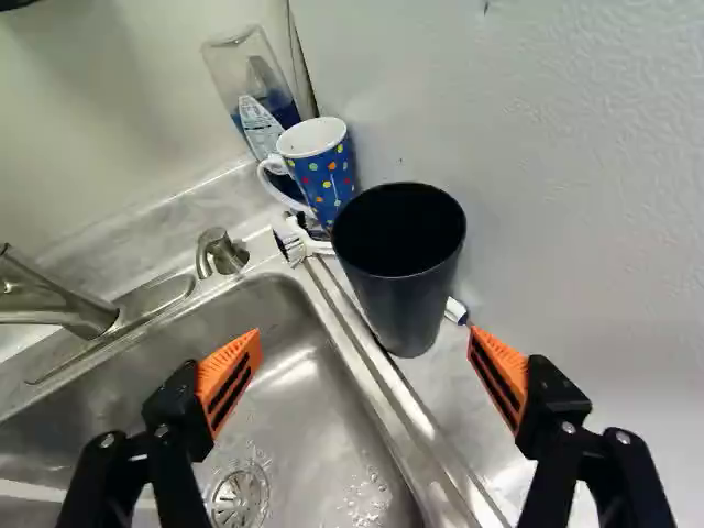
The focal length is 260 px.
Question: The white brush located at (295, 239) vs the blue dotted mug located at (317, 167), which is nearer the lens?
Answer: The blue dotted mug.

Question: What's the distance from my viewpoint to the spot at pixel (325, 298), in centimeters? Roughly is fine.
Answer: 35 cm.

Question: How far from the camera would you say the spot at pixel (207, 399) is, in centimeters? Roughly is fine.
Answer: 12 cm.

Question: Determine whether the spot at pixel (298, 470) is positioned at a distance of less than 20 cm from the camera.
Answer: Nope.

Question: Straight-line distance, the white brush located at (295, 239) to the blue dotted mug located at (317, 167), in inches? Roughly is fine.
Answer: 4 in.

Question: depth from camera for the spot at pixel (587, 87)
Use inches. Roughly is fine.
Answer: 4 in.

